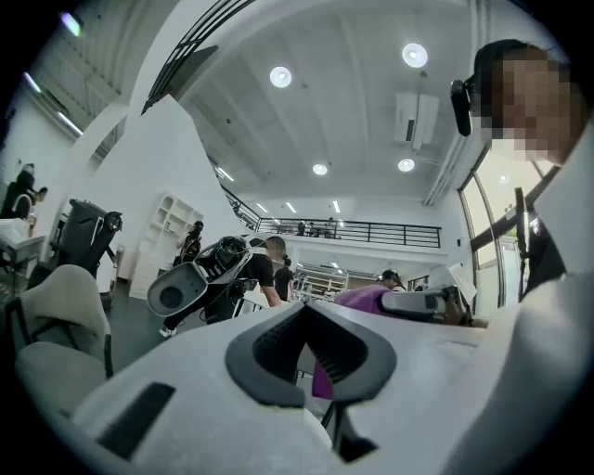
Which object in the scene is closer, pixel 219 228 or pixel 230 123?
pixel 219 228

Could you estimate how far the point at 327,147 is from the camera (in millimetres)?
4770

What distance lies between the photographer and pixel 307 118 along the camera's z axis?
12.782ft

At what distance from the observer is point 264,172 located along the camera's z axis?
21.505ft

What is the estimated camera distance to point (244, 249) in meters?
1.095

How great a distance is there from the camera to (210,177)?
284.8 cm

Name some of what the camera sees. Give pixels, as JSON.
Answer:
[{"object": "cloth", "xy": [361, 298]}]

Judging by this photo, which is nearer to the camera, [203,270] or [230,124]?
[203,270]

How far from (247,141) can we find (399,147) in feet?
19.360

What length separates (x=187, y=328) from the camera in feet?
4.499

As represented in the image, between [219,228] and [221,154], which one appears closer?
[219,228]

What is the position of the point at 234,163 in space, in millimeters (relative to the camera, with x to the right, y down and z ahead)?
(-3504, -3649, 6368)

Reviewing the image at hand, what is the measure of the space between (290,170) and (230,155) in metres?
3.072

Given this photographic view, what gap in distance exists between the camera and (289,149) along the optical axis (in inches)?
205.02

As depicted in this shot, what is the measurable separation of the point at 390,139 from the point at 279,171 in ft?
15.767

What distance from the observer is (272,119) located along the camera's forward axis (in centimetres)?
409.2

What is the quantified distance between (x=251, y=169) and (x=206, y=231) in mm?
4910

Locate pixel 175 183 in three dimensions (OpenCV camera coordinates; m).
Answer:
(-2.501, -1.014, 2.125)
